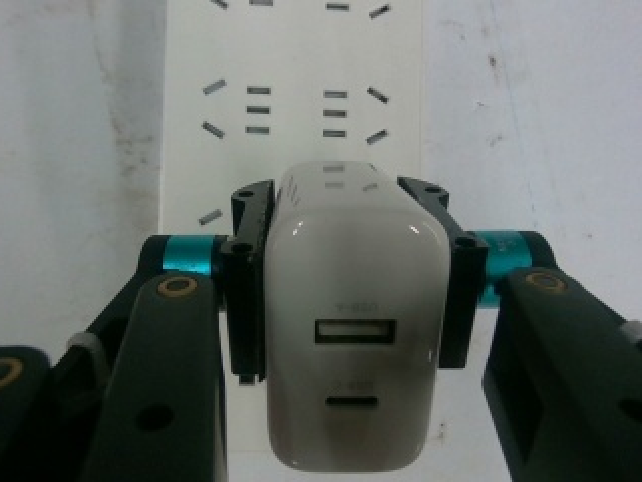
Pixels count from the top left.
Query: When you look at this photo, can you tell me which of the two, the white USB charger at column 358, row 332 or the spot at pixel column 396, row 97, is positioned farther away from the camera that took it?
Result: spot at pixel column 396, row 97
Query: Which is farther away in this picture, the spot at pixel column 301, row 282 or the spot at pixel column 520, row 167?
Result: spot at pixel column 520, row 167
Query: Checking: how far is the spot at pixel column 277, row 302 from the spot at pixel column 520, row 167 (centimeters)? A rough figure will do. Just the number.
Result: 14
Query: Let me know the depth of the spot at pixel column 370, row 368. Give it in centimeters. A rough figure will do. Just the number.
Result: 8
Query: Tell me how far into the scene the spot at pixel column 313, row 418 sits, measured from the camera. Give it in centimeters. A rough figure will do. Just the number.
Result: 9
